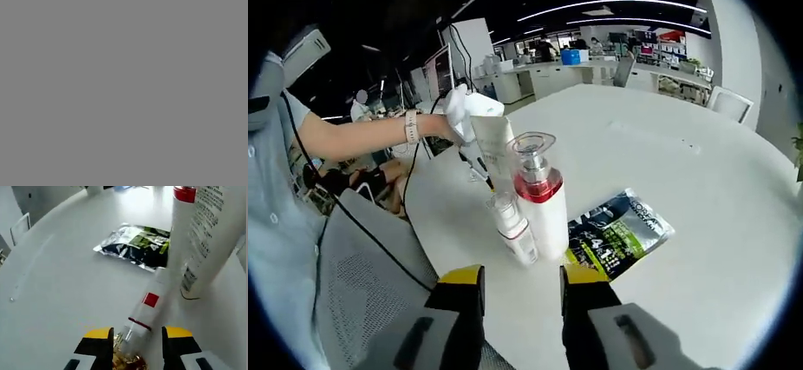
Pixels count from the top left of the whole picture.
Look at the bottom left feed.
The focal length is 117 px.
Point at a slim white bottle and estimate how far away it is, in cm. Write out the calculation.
Location: (150, 302)
Endpoints: (135, 307), (158, 318)
Size in pixels = √((158 − 135)² + (318 − 307)²) = 25 px
True size ≈ 2.8 cm
Distance from the camera = focal length × true size ÷ size in pixels = 117 × 2.8 ÷ 25 = 13.1 cm
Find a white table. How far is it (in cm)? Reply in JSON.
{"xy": [56, 286], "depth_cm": 19.7}
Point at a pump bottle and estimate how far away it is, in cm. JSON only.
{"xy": [181, 220], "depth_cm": 9.4}
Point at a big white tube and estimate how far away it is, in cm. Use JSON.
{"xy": [220, 214], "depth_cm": 4.3}
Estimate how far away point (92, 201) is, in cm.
53.9
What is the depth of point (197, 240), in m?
0.074
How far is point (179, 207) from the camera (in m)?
0.087
